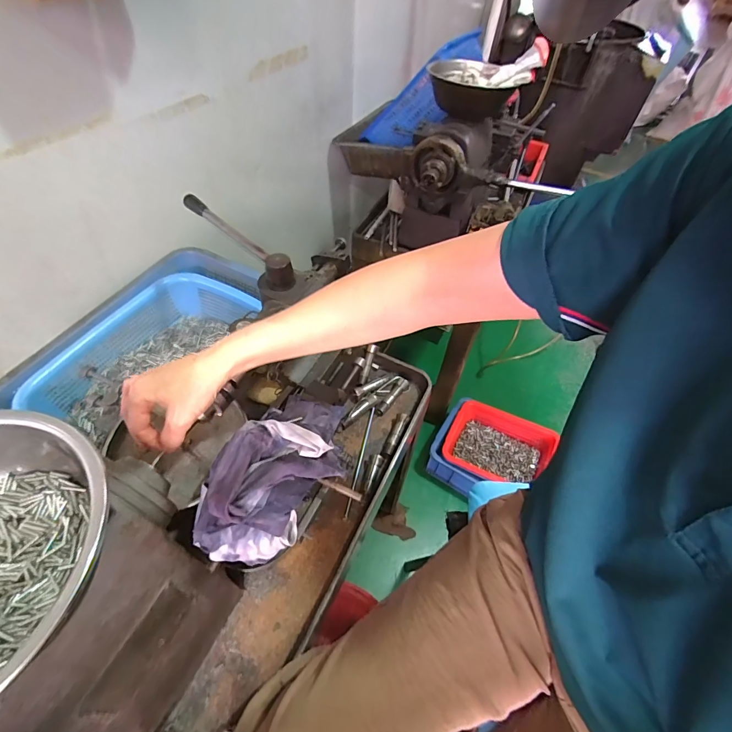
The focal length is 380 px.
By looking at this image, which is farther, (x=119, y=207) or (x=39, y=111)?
(x=119, y=207)

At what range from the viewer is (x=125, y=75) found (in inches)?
23.85

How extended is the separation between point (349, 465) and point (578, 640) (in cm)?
36.4

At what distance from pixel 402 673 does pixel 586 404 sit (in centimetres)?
27.8

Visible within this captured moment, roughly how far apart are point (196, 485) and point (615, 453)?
1.260 ft

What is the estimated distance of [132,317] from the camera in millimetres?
638

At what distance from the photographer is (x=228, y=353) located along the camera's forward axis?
34.3cm

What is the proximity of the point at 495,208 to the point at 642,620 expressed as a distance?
0.783 metres

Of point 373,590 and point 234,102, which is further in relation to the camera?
point 373,590

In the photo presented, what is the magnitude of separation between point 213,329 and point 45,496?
46.4 cm

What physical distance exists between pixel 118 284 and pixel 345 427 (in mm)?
490

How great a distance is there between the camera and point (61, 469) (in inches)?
11.23

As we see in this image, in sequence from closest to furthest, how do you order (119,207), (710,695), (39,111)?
1. (710,695)
2. (39,111)
3. (119,207)

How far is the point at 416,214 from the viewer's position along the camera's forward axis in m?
0.866

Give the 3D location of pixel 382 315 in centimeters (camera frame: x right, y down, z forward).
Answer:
(1.5, -4.6, 34.3)

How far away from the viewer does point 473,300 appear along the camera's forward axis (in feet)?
1.050

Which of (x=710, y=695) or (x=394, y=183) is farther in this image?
(x=394, y=183)

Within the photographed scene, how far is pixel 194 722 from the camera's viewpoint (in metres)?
0.419

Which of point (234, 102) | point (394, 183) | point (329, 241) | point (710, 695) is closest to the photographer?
point (710, 695)

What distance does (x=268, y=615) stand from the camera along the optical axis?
0.487 m

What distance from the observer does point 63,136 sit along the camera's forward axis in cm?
56.0

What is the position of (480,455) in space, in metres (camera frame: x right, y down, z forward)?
(0.367, 0.289, 1.228)

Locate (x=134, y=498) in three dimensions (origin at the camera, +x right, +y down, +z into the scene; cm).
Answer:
(-18.6, 10.6, 30.7)
